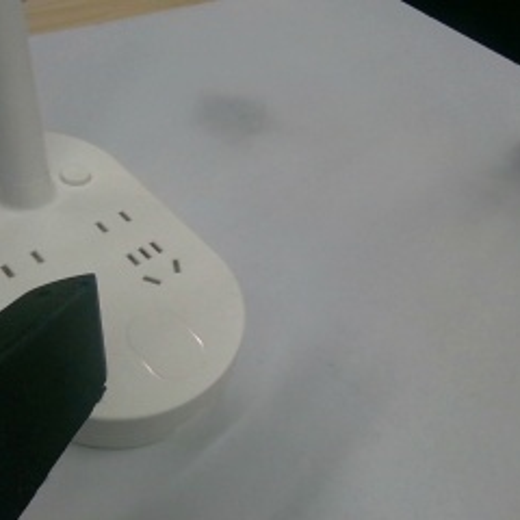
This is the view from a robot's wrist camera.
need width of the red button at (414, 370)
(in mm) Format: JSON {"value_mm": null}
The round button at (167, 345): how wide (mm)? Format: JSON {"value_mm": 23}
